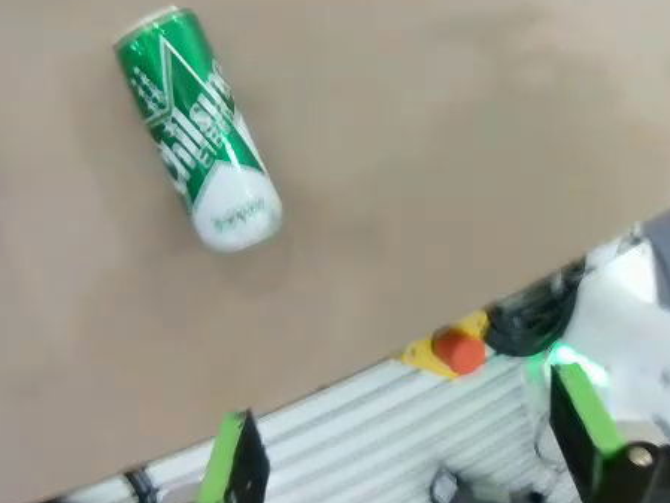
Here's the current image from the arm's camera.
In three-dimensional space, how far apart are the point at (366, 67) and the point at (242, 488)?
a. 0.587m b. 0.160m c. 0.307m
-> c
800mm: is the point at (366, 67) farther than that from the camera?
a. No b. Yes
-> a
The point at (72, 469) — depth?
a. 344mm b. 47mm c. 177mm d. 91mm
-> a
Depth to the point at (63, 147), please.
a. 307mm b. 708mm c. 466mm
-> a
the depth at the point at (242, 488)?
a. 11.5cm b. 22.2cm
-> a
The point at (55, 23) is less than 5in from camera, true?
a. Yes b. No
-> b
